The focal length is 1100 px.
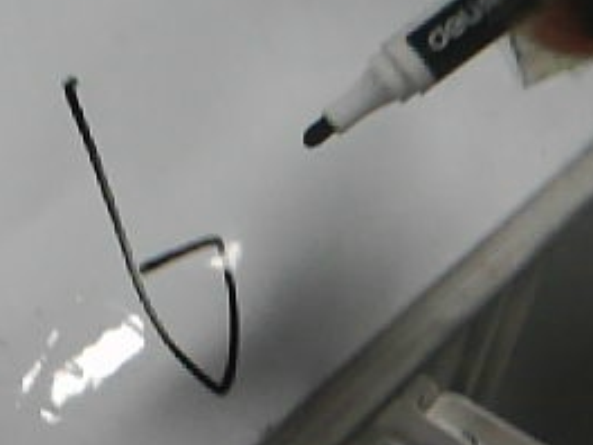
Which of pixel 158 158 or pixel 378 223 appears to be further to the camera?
pixel 378 223

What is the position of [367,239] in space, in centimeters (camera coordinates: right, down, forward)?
(2.3, 0.6, 37.5)

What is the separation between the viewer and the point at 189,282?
0.310 m

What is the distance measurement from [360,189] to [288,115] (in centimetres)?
3.8

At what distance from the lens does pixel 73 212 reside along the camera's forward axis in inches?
11.30

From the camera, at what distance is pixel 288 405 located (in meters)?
0.324

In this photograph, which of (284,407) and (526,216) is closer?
(284,407)

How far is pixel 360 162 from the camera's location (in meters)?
0.384

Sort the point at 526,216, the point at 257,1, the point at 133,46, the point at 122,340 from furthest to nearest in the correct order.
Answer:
the point at 526,216 → the point at 257,1 → the point at 133,46 → the point at 122,340

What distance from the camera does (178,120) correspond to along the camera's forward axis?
0.326 meters

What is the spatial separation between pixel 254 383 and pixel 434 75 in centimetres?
11.5

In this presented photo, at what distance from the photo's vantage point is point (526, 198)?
0.460m

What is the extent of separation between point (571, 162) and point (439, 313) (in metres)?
0.135

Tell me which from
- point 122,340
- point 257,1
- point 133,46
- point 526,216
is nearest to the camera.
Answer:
point 122,340

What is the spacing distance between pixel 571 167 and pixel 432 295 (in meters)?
0.128

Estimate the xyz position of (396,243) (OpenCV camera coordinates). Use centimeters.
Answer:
(3.4, 0.7, 38.6)

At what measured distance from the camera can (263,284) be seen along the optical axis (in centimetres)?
33.1

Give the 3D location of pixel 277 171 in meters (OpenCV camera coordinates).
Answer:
(-0.006, -0.016, 0.350)

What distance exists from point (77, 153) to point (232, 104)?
0.217 ft

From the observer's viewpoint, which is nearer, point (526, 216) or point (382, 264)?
point (382, 264)

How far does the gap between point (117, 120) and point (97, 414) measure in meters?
0.085

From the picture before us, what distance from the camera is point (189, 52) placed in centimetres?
33.7

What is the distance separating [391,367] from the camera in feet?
1.215
